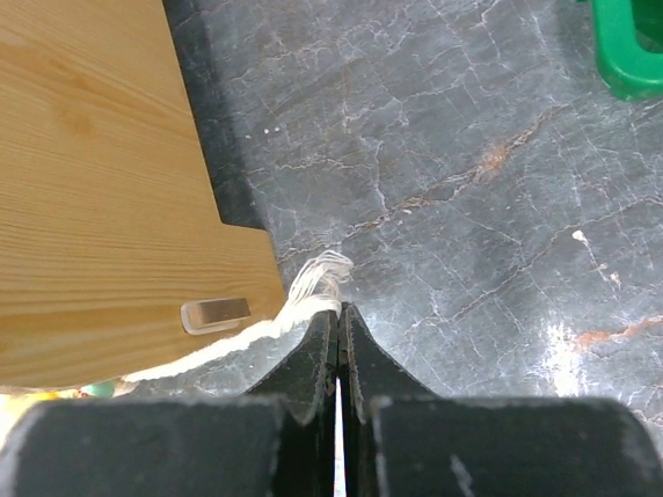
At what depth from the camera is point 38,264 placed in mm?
140

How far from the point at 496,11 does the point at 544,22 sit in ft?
0.081

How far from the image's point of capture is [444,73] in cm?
24.1

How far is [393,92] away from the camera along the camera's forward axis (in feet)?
0.825

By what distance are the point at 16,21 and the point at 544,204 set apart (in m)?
0.232

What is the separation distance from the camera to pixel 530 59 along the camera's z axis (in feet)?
0.738

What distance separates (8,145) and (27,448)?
147mm

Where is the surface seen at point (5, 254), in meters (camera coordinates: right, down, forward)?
(-0.094, 0.002, 0.132)

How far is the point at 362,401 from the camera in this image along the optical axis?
0.074 metres

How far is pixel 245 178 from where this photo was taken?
286mm

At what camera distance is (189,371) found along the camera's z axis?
297 mm

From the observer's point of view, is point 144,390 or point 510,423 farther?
point 144,390

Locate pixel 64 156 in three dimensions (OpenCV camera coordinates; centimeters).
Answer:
(-9.5, -3.2, 16.3)

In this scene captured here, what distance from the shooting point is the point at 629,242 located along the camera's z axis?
205 millimetres

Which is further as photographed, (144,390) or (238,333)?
(144,390)

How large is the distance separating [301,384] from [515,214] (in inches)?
6.94
